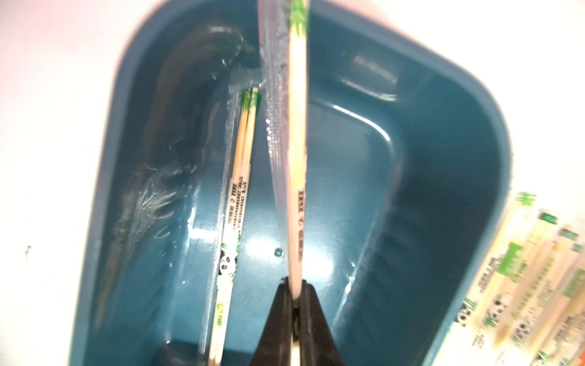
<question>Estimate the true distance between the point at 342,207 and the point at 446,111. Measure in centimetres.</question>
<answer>approximately 8.0 cm</answer>
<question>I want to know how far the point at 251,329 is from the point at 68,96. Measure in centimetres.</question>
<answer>approximately 19.0 cm</answer>
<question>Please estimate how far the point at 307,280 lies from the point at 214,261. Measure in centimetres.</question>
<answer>approximately 7.1 cm</answer>
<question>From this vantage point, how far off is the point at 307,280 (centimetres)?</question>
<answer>approximately 15.7 cm</answer>
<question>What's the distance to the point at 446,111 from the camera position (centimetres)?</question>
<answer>approximately 9.8 cm</answer>
